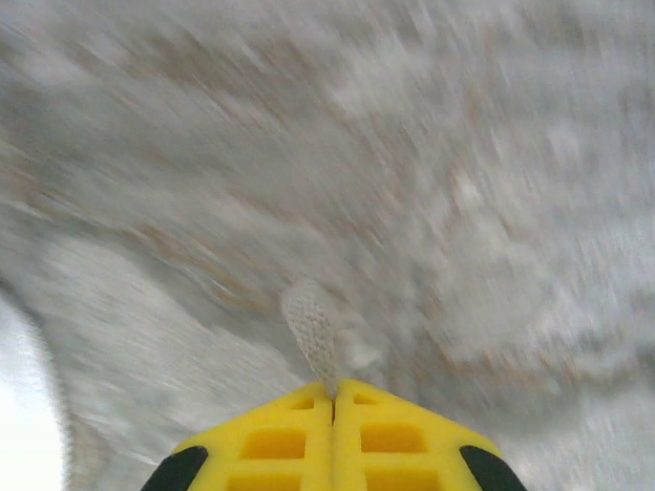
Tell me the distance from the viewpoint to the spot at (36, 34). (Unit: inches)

8.8 inches

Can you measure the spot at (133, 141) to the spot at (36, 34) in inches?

3.2 inches

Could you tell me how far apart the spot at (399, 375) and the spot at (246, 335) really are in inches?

3.2 inches

